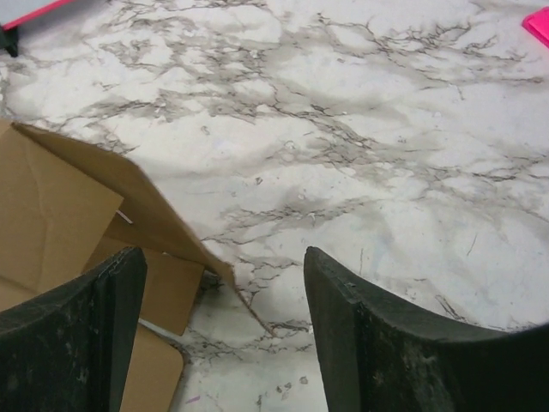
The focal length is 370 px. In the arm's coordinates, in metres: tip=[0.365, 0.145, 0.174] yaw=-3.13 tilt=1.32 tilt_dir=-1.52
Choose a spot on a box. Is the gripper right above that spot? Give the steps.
Box: pixel (8, 203)
Spot straight below the gripper: (267, 318)
Error right in the picture ≈ -0.088 m
Error up in the picture ≈ 0.022 m
Picture right, in the arm's axes = (cos(yaw), sin(yaw)) = (cos(-3.13), sin(-3.13)) = (-1.000, -0.012)
Picture up, in the arm's axes = (-sin(yaw), cos(yaw)) = (0.012, -1.000)
Move = error right × picture right + error up × picture up = -0.088 × (-1.000, -0.012) + 0.022 × (0.012, -1.000) = (0.088, -0.021) m
New position = tip + move = (0.365, 0.145) + (0.088, -0.021) = (0.453, 0.124) m
Distance to move = √(0.088² + (-0.021)²) = 0.090 m
Lined up (within 0.02 m)? 0.090 ≥ 0.02, so no
